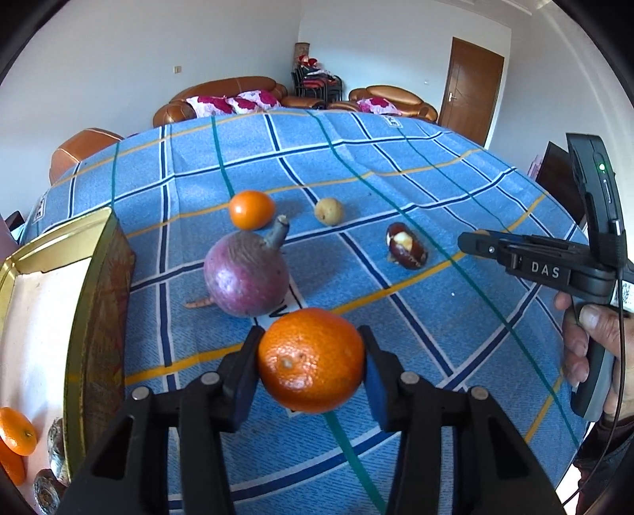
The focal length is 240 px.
depth of the point at x=238, y=88: 2194mm
the point at x=131, y=416 distance to camera: 50mm
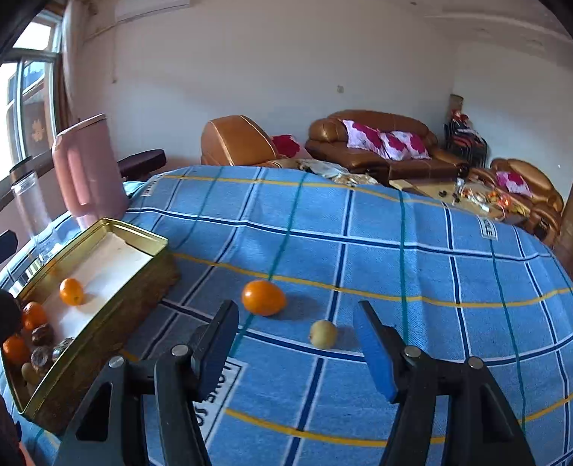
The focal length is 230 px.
depth of the point at x=303, y=47: 1949mm
the point at x=217, y=87 distance to camera: 1943mm
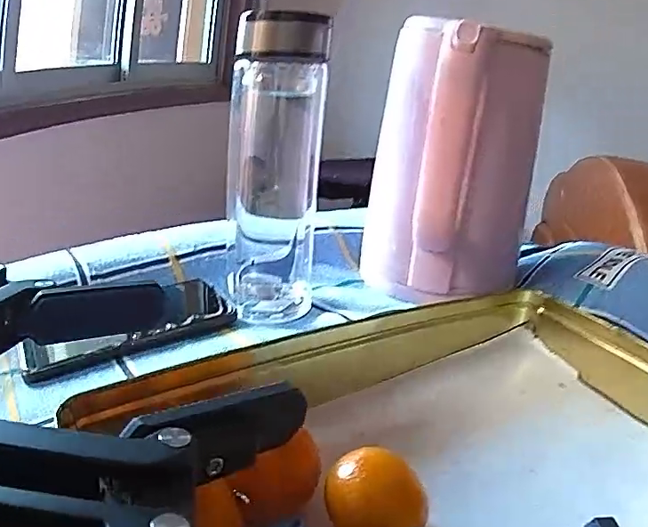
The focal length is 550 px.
depth of the point at x=609, y=198: 1305mm
the point at x=1, y=285 distance to camera: 165mm
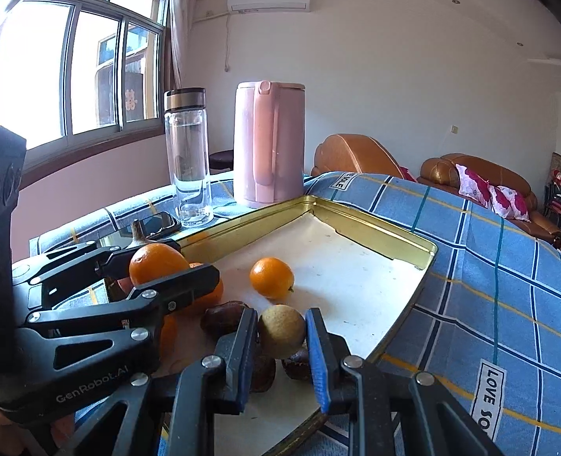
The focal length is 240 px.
depth of the point at x=163, y=251: 129mm
the point at x=278, y=369 distance to camera: 146mm
